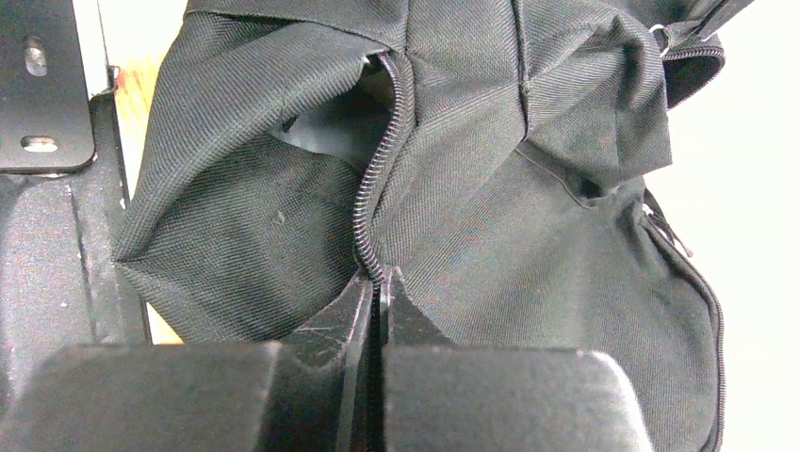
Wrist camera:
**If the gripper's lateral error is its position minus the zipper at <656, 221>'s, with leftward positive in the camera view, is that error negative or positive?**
positive

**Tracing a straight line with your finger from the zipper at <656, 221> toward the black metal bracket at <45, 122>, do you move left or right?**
left

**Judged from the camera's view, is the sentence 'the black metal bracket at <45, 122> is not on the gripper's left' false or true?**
false

